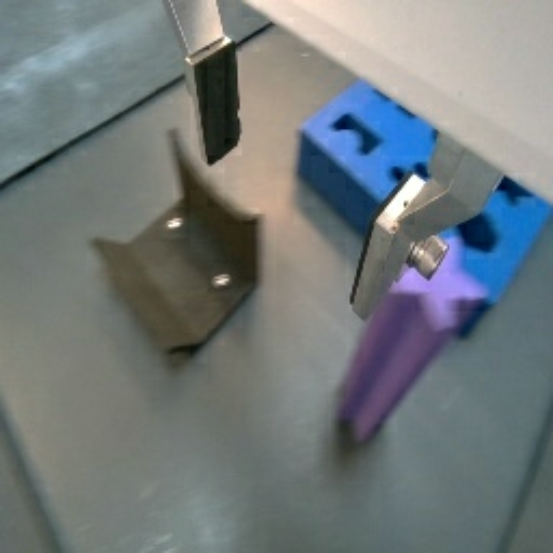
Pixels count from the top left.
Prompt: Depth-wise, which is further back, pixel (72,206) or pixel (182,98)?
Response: pixel (182,98)

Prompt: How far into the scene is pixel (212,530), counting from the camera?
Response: about 245mm

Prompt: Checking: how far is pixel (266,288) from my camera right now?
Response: about 337mm

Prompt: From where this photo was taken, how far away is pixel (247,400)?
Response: about 287mm

